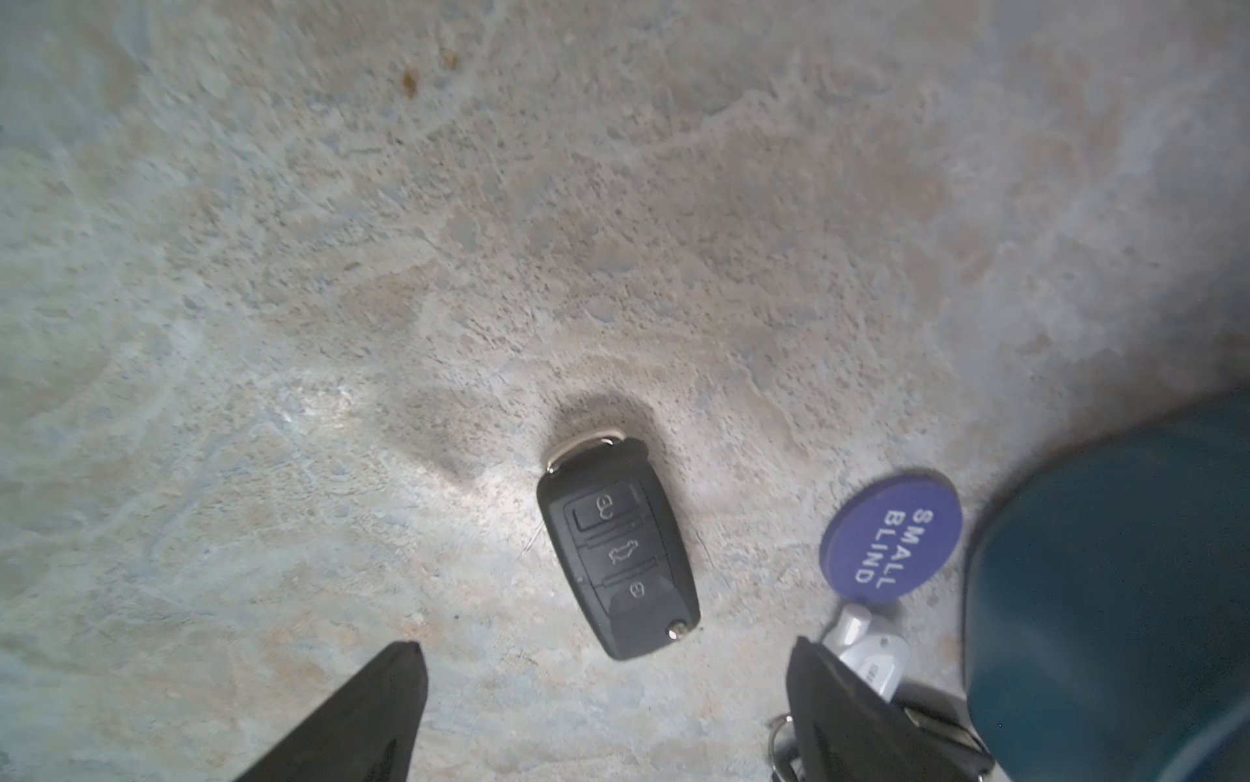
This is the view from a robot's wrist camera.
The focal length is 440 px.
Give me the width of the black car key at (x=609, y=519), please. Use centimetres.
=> approximately 3.1cm
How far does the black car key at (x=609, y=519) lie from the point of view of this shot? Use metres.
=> approximately 0.111m
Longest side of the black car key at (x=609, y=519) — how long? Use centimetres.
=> approximately 6.5cm
